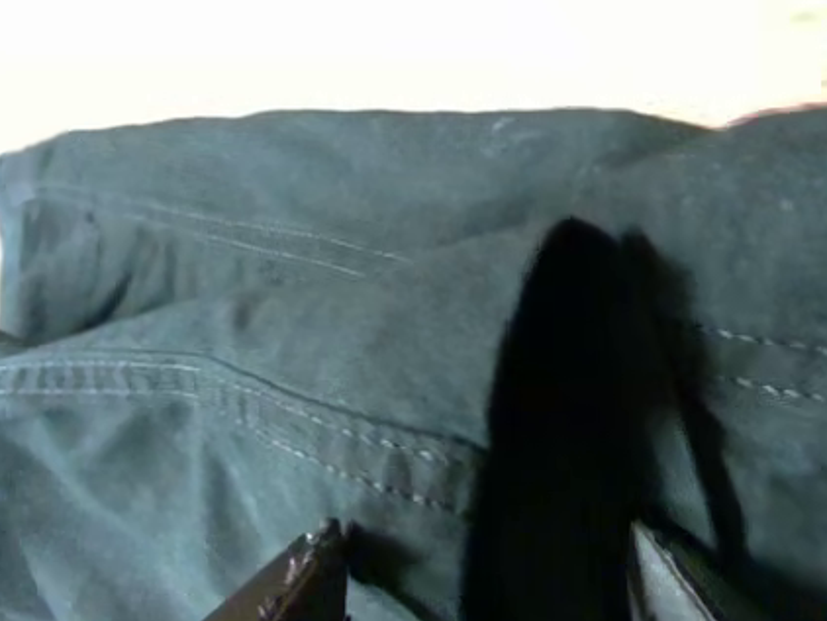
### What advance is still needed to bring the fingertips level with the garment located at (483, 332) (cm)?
1.0 cm

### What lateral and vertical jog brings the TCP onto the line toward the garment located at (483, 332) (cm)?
0.3 cm left and 3.2 cm up

